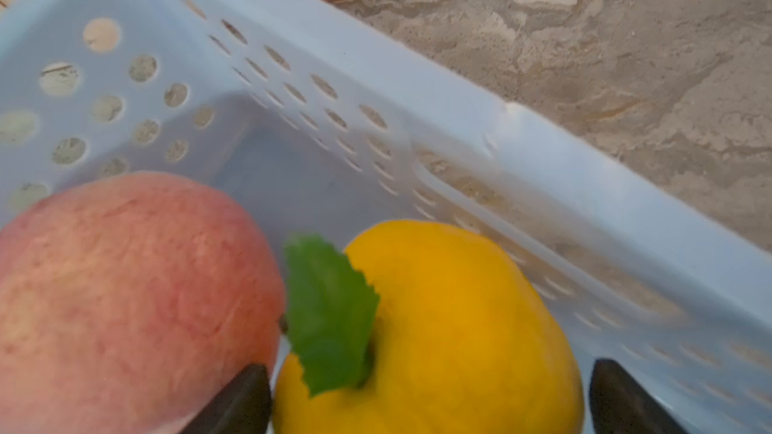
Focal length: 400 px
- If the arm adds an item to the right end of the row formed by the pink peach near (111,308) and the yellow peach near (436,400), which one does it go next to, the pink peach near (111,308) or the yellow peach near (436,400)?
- the yellow peach
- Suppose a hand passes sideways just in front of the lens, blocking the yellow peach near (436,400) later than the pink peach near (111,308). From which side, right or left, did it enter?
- left
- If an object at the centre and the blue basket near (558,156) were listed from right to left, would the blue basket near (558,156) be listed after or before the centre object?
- before
